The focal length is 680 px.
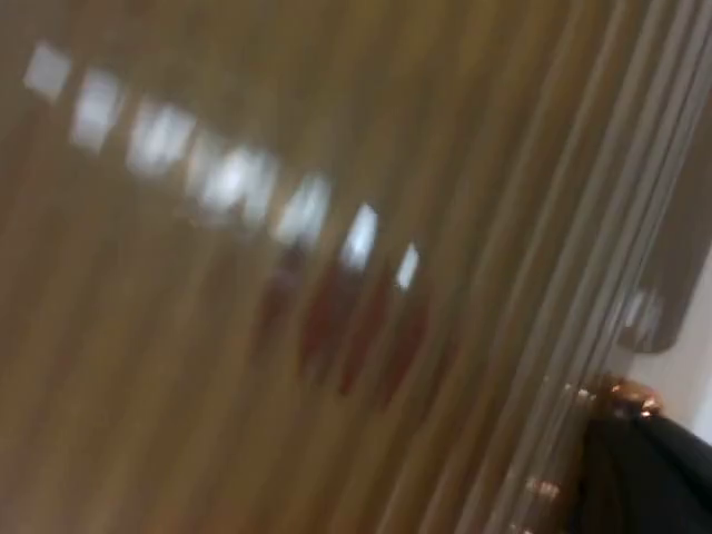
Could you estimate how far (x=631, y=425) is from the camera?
11.2 cm

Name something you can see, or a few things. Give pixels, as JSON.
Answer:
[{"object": "red block", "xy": [346, 335]}]
